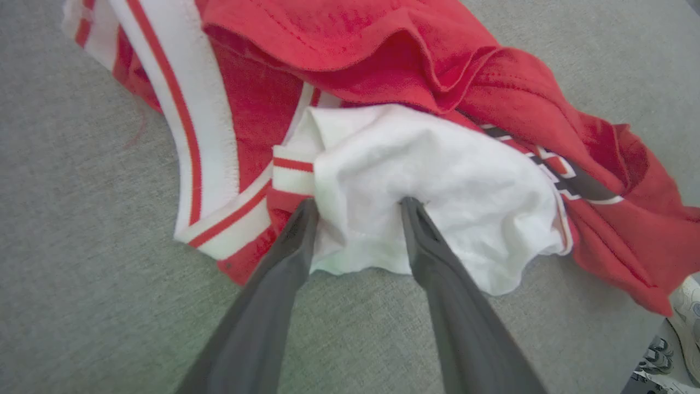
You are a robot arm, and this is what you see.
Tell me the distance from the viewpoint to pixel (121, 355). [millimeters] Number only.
87
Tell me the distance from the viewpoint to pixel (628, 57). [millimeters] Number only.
215
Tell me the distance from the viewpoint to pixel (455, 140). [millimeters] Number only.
100
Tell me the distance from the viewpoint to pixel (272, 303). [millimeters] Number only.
67
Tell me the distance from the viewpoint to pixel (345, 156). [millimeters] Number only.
95
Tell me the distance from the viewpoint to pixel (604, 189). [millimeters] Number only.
121
